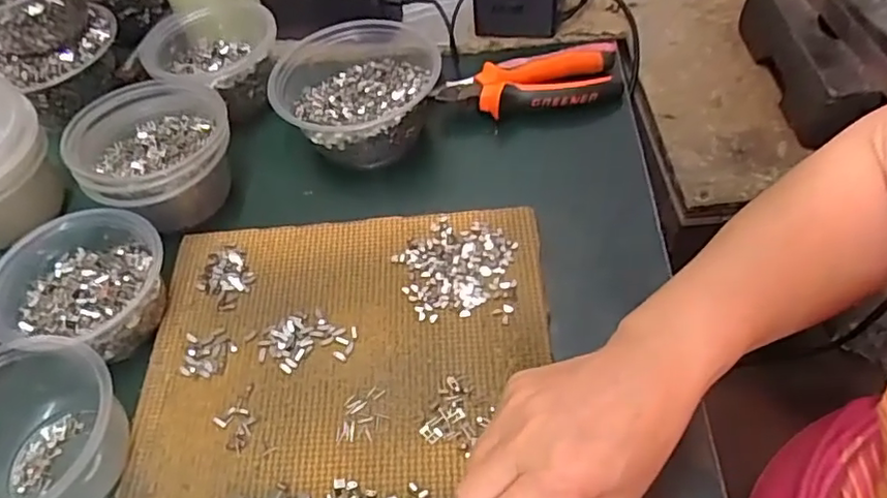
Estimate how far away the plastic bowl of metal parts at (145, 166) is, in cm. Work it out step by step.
Edge pixels: (60, 157), (229, 157)
Real size across the line of sight ≈ 13.2 cm
Apparent size = 229 - 60 = 169 px
Focal length ≈ 620 px
Distance = focal length * real size / apparent size = 620 * 13.2 / 169 = 48.4 cm
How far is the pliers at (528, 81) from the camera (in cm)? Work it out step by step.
Edge pixels: (436, 100), (621, 67)
Real size across the line of sight ≈ 16.4 cm
Apparent size = sqrt((621 - 436)^2 + (100 - 67)^2) = 188 px
Distance = focal length * real size / apparent size = 620 * 16.4 / 188 = 54.1 cm
